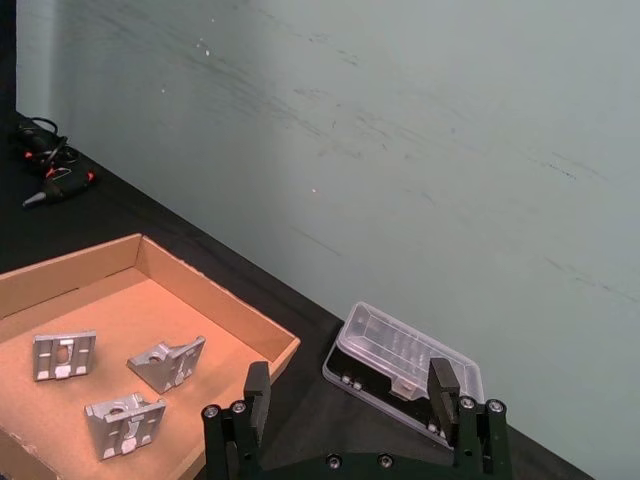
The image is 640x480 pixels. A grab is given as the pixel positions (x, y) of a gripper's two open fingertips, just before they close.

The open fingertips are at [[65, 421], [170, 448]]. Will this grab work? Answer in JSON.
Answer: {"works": true}

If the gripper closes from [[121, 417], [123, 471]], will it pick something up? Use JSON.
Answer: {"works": true}

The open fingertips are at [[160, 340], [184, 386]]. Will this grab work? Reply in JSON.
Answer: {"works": true}

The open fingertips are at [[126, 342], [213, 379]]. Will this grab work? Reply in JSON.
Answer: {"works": true}

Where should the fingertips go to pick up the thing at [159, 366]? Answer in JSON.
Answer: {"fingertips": [[146, 386], [176, 345]]}

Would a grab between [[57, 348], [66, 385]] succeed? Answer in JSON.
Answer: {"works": true}

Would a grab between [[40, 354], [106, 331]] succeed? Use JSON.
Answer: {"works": false, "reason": "finger_hits_object"}

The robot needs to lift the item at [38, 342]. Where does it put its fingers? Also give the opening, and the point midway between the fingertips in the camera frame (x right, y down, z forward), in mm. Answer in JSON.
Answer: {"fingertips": [[12, 371], [100, 361]], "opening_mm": 51, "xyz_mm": [-180, 87, 271]}

